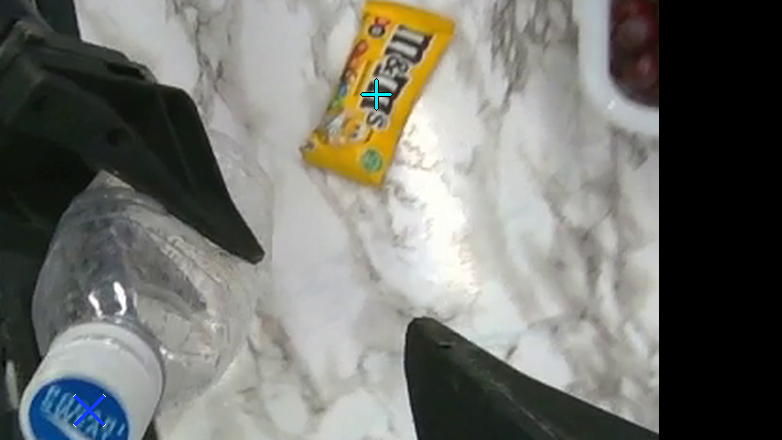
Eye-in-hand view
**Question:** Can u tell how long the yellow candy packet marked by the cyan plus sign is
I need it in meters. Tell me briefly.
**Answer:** Approximately 0.128m.

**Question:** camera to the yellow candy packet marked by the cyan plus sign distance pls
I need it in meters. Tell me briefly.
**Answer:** 0.493m.

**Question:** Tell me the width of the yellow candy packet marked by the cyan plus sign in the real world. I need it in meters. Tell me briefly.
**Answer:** About 0.051m.

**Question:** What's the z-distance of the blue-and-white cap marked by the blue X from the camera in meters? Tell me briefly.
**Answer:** Estimated at 0.168m.

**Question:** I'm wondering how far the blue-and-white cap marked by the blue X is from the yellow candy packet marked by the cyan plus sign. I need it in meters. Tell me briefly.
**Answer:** roughly 0.375m

